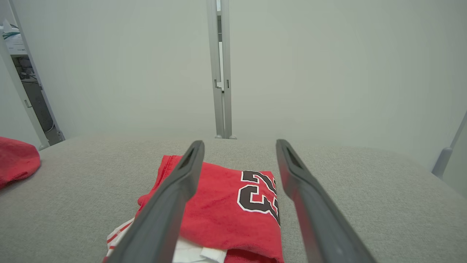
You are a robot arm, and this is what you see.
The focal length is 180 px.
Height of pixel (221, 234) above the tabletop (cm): 3.2
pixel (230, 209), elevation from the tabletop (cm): 4.3
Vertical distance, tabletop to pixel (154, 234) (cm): 18.1
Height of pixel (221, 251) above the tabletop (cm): 2.1
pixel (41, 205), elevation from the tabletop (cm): 0.0
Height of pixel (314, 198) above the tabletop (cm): 18.2
